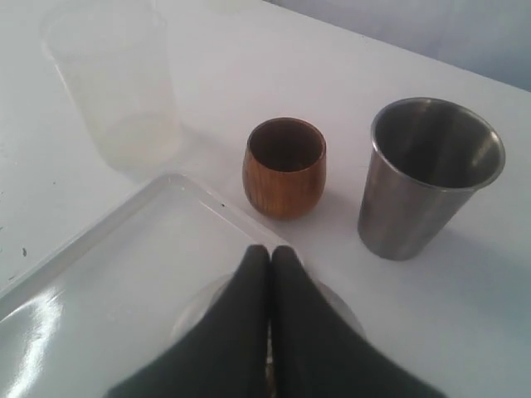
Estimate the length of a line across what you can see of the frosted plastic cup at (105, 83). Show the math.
Actual size ~ 8.7 cm
Opposite edges: (67, 89), (170, 75)
Size in pixels = sqrt((170 - 67)**2 + (89 - 75)**2) = 104 px
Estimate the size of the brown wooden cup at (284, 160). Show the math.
Actual size ~ 8.7 cm
Opposite edges: (284, 118), (284, 219)
Size in pixels = 219 - 118 = 101 px
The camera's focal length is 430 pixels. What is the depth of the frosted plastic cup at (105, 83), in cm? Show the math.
Depth = focal length * actual size / size in pixels = 430 * 8.7 / 104 = 36.0 cm
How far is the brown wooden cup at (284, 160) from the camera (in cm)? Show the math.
Depth = focal length * actual size / size in pixels = 430 * 8.7 / 101 = 37.0 cm
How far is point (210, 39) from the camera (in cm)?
57.9
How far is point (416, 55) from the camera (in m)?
0.568
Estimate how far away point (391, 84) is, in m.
0.528
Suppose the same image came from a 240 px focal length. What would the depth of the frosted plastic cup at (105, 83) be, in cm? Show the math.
Depth = focal length * actual size / size in pixels = 240 * 8.7 / 104 = 20.1 cm
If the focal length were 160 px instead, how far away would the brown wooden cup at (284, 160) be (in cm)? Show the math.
Depth = focal length * actual size / size in pixels = 160 * 8.7 / 101 = 13.8 cm
